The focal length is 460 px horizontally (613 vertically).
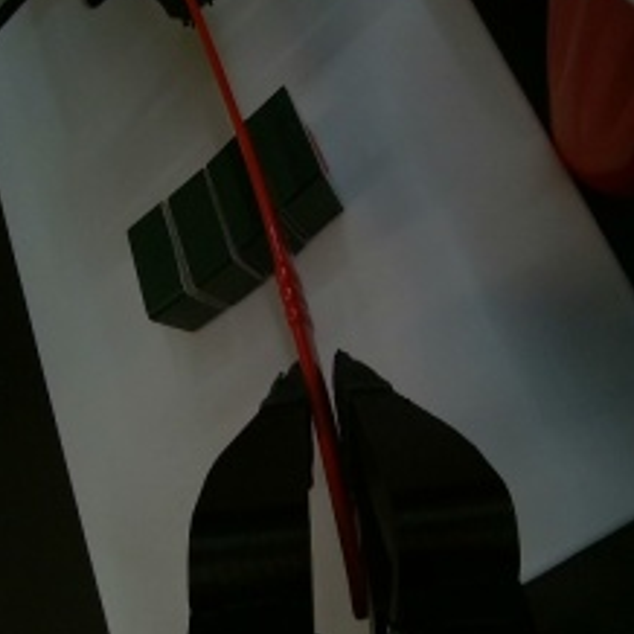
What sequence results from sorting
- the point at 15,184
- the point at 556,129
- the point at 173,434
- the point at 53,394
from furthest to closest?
the point at 15,184 > the point at 53,394 > the point at 173,434 > the point at 556,129

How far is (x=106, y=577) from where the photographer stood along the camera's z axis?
0.770 ft

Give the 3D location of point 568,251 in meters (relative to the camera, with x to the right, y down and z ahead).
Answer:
(0.104, -0.020, 0.188)

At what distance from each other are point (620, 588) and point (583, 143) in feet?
0.411

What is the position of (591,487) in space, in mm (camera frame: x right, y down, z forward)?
(107, 50, 175)

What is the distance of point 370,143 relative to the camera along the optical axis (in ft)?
0.721

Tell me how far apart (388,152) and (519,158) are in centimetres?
5.8

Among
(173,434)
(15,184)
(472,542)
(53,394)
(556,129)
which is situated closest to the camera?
(472,542)

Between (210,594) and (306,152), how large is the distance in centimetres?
14.4

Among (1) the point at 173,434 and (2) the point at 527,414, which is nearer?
(2) the point at 527,414

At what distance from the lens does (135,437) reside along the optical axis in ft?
0.787

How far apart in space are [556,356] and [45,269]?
27.9cm

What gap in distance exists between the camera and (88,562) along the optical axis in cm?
24.2

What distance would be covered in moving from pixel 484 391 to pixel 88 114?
254 mm

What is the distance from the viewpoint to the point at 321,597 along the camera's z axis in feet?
0.663

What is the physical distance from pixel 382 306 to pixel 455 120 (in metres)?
0.072

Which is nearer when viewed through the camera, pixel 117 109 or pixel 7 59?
pixel 117 109

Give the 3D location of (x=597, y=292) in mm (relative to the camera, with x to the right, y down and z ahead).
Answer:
(114, -7, 183)

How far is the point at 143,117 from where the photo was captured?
10.35 inches

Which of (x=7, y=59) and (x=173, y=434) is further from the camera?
(x=7, y=59)

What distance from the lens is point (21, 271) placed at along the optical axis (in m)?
0.277

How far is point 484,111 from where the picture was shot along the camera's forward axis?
0.675ft

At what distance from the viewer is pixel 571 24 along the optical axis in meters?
0.129
